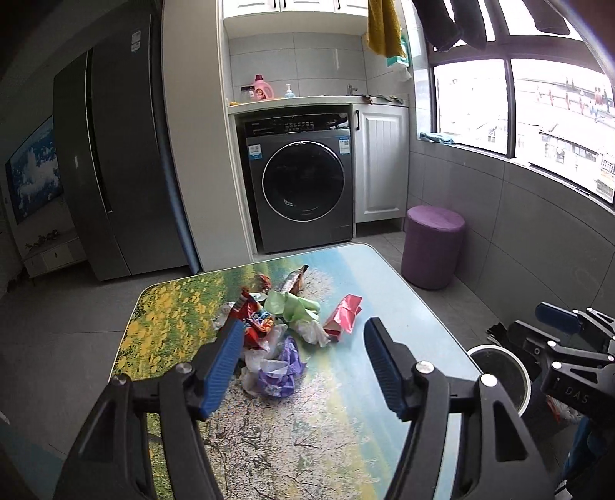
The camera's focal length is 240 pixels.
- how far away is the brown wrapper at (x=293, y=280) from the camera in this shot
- 42.0 cm
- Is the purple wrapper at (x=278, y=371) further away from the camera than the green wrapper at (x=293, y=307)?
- no
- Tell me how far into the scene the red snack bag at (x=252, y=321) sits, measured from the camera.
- 29.6 cm
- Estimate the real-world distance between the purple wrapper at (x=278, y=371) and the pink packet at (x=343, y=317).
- 13.1 cm
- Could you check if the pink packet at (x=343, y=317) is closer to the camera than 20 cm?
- no
